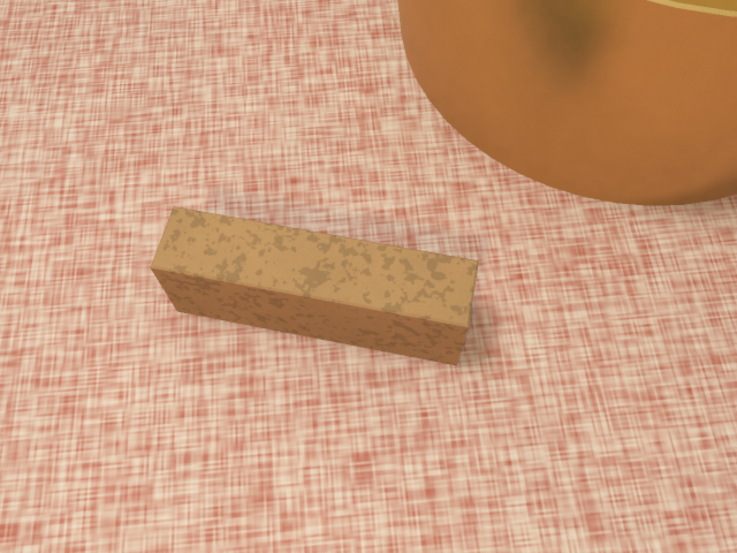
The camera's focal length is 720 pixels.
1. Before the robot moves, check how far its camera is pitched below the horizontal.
about 64°
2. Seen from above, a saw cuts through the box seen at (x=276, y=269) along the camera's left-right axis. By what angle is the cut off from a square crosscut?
about 77°
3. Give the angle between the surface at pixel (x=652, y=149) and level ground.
about 86°
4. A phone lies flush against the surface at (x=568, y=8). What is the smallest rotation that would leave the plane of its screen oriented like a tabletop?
about 89°
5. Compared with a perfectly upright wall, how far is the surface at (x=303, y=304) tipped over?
about 0°
